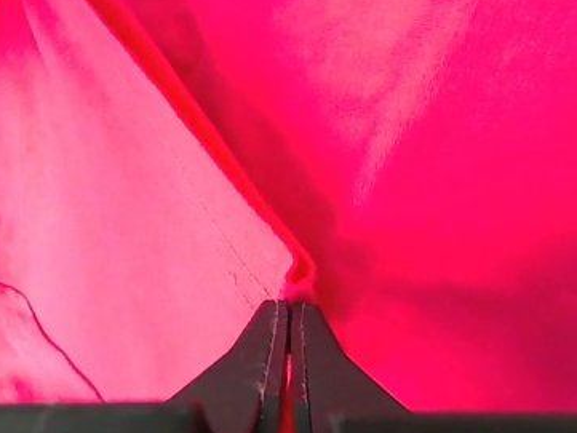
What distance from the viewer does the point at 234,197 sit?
0.185m

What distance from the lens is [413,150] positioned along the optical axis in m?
0.150

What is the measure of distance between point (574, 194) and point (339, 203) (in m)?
0.061

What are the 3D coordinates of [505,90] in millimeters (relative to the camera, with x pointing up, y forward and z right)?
(27, 133, 46)

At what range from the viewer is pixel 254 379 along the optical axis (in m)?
0.095

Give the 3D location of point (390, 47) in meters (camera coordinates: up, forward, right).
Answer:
(0.042, 0.157, 0.025)

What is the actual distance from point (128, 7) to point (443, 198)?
153 mm

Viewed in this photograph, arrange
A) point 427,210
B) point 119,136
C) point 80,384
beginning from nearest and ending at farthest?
point 427,210, point 119,136, point 80,384

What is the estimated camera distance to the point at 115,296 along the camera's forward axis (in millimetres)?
249

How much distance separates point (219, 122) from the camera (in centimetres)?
20.3

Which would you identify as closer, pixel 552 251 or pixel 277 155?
pixel 552 251

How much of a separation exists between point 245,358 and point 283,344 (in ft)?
0.060

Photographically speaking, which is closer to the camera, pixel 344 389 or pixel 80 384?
pixel 344 389

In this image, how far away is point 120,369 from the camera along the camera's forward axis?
9.86 inches

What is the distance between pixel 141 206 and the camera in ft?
0.762

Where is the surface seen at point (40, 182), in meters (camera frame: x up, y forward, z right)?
(0.015, 0.287, -0.113)

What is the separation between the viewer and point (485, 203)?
0.447 feet

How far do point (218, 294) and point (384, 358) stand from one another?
0.221 feet

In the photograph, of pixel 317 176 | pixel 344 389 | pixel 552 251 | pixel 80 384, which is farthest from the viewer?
pixel 80 384

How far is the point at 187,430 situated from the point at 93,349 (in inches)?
9.59

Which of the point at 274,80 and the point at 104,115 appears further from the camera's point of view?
the point at 104,115

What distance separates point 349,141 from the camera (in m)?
0.166

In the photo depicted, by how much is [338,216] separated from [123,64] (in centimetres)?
9.9
